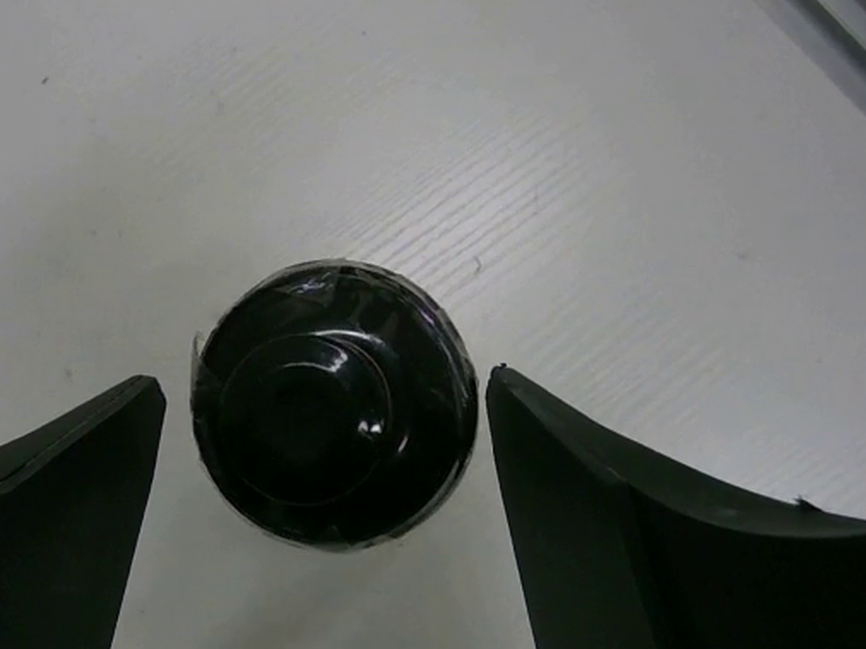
I'm wondering whether the small black-capped bottle is less wide than 3.3 centimetres. Return a boolean. false
